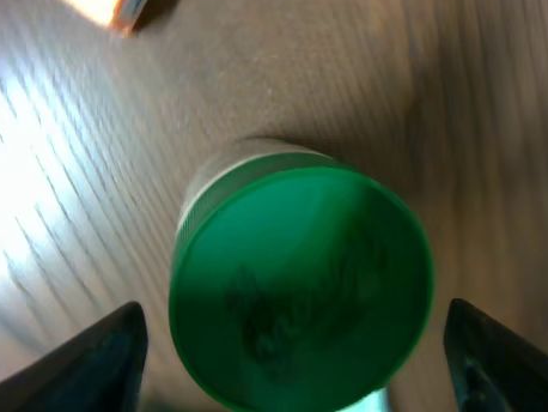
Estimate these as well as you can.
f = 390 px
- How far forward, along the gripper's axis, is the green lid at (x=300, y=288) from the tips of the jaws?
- 5 millimeters
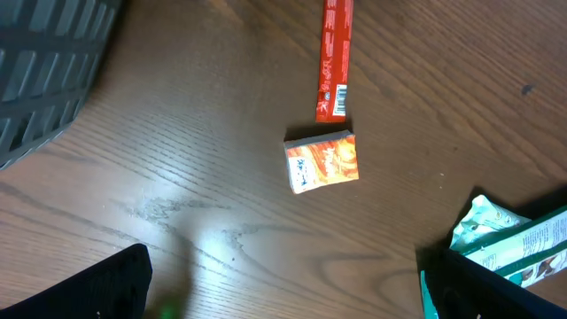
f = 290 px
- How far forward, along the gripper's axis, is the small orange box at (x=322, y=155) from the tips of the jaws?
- 196 millimeters
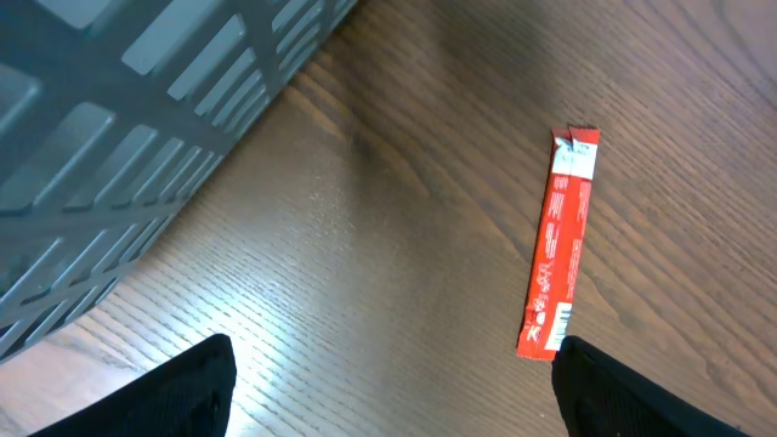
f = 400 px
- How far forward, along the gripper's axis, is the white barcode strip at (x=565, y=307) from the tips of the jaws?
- 136 millimeters
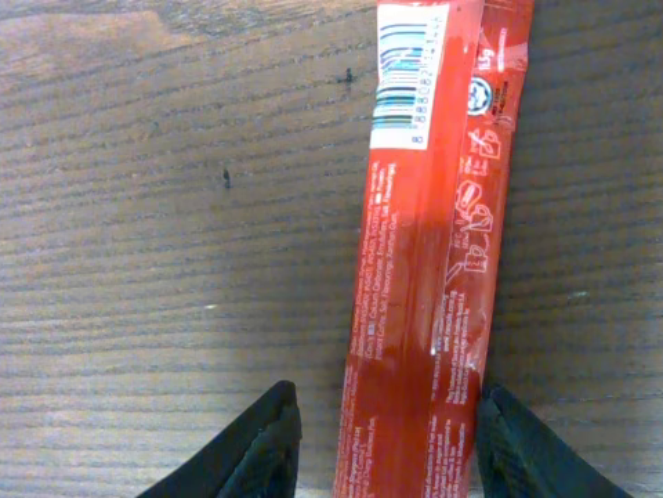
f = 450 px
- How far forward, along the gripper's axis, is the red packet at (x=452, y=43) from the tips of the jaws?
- 27 millimeters
